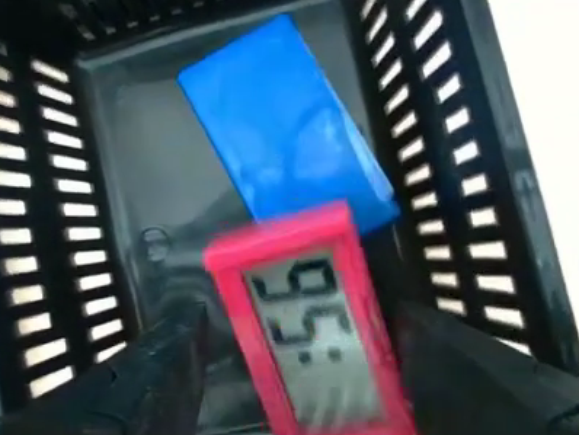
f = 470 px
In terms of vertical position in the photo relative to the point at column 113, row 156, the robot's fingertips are further down.
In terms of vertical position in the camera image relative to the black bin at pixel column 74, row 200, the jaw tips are further down.
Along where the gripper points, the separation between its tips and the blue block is 1.8 centimeters.
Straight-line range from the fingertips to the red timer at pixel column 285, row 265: 1.4 centimeters.
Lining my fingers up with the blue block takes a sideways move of 0.2 centimeters left.
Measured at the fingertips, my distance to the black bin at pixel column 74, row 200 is 7.1 centimeters.
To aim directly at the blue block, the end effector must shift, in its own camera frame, up.
